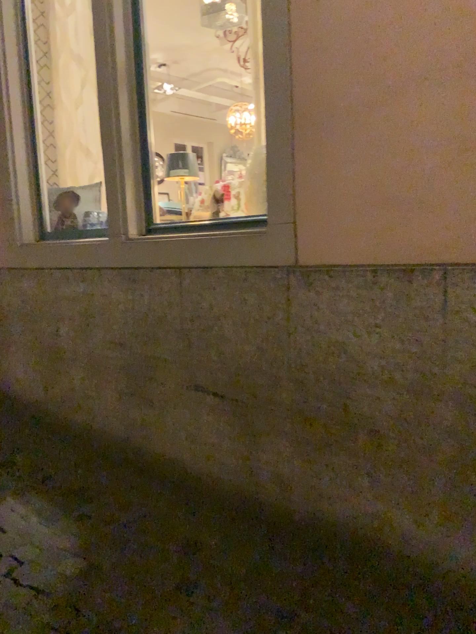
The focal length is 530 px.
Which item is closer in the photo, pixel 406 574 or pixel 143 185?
pixel 406 574

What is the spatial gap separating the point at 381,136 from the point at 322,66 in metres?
0.37

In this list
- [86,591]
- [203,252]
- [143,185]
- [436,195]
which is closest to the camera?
[436,195]

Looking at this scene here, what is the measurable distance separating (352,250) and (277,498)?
1116mm

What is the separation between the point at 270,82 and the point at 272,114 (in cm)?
12

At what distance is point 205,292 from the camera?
2441mm

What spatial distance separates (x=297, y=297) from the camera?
213 cm

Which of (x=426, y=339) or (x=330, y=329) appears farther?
(x=330, y=329)

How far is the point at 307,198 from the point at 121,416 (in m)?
1.62

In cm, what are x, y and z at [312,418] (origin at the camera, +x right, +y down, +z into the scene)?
(30, 44, 213)

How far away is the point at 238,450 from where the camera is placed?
241cm

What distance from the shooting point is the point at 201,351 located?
2.49 metres

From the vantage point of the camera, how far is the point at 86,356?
3.08 metres

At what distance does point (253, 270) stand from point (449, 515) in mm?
1190

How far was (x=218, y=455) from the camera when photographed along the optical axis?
250 centimetres

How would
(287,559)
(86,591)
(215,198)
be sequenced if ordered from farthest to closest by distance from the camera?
(215,198) > (287,559) > (86,591)

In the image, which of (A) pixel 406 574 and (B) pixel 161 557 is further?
(B) pixel 161 557

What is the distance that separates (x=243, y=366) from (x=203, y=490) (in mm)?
685

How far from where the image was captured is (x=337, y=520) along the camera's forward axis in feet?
6.91

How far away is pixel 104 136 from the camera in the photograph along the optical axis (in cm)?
283

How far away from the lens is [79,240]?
3.15 meters

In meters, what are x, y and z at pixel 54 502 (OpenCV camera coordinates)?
(-0.86, 0.91, 2.49)

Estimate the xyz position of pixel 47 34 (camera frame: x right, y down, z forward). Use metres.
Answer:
(-1.28, -1.85, 3.55)
